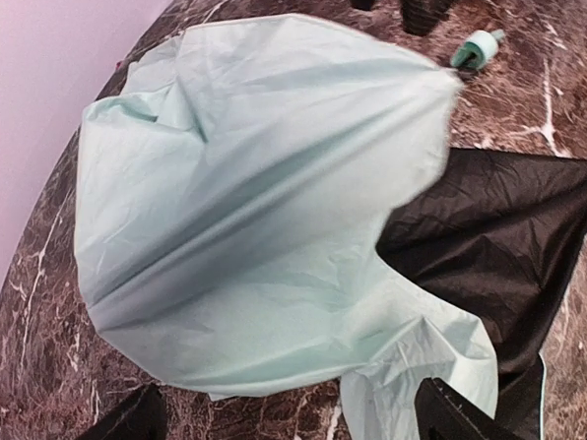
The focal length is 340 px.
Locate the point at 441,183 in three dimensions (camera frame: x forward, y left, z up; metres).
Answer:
(0.242, -0.114, 0.028)

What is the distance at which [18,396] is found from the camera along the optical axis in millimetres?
311

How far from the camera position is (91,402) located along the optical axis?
0.278 m

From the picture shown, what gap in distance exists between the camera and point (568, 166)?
21.3 centimetres

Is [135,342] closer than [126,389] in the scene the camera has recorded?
Yes

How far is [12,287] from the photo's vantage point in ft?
1.236

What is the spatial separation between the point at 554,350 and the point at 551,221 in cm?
9.6

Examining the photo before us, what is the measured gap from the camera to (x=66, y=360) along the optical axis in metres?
0.305

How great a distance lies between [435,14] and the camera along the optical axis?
0.141m

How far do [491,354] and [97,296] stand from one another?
0.197m

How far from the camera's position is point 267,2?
0.407 metres

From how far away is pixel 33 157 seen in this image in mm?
415

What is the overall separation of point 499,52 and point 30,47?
0.611 meters

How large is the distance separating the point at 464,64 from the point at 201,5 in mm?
410

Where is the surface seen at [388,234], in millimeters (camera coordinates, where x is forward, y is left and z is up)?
(239, -69, -11)

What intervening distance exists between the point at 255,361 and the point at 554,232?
0.716 feet

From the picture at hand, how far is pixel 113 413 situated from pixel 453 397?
90 millimetres

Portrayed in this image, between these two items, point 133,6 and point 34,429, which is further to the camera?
point 133,6

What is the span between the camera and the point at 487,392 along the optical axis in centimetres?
14.7

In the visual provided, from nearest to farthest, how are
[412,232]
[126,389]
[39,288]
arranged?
[412,232]
[126,389]
[39,288]

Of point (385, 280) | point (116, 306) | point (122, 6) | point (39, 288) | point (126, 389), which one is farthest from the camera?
point (122, 6)

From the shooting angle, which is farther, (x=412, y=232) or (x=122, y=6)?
(x=122, y=6)

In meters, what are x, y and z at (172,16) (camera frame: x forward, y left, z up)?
(0.474, 0.201, 0.345)
